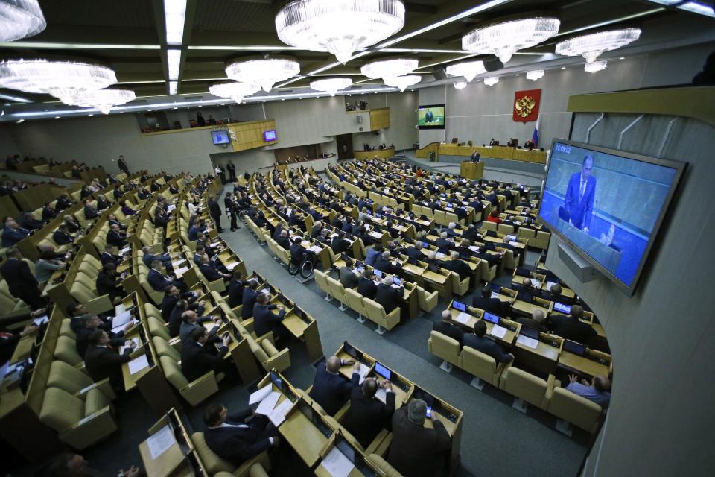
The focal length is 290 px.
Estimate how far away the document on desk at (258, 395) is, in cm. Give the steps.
Edge pixels: (248, 401), (272, 388)
Real size ≈ 34.4 cm
Size in the image = √((272 − 248)² + (401 − 388)²) = 27 px
Depth = focal length × real size / size in the image = 290 × 34.4 / 27 = 369.5 cm
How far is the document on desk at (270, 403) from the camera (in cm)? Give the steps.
Edge pixels: (276, 391), (260, 414)
Real size ≈ 34.0 cm
Size in the image = √((276 − 260)² + (414 − 391)²) = 28 px
Depth = focal length × real size / size in the image = 290 × 34.0 / 28 = 352.1 cm
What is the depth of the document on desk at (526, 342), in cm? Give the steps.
Edge pixels: (517, 338), (537, 345)
Real size ≈ 30.9 cm
Size in the image = √((537 − 517)² + (345 − 338)²) = 21 px
Depth = focal length × real size / size in the image = 290 × 30.9 / 21 = 426.7 cm
